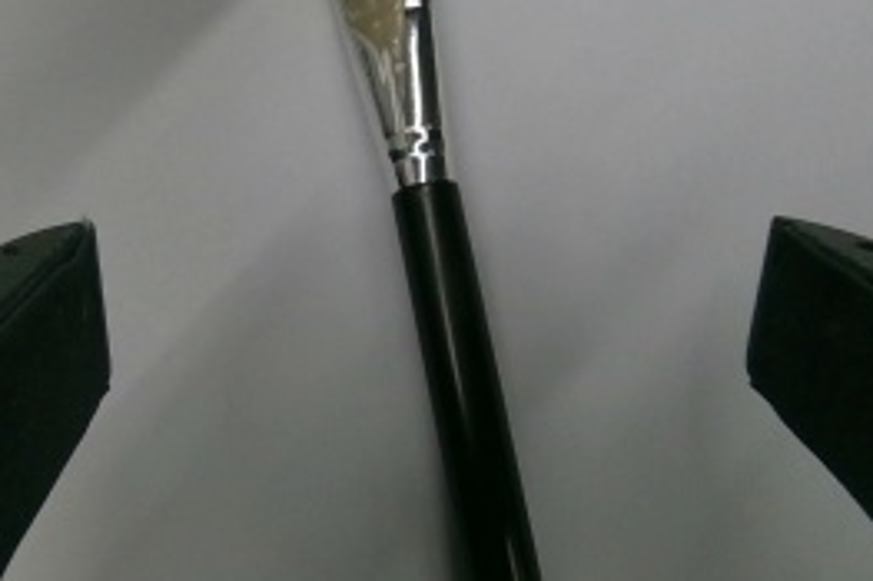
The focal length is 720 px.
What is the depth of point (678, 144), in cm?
12.9
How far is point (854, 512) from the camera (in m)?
0.114
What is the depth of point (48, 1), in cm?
14.9
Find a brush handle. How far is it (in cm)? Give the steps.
Pixel: (459, 356)
Edges: (431, 405), (499, 391)
Size in pixels = √((499 - 431)² + (405 - 391)²) = 69 px
Physical size ≈ 1.1 cm
Depth = focal length · physical size / size in pixels = 720 · 1.1 / 69 = 11.5 cm
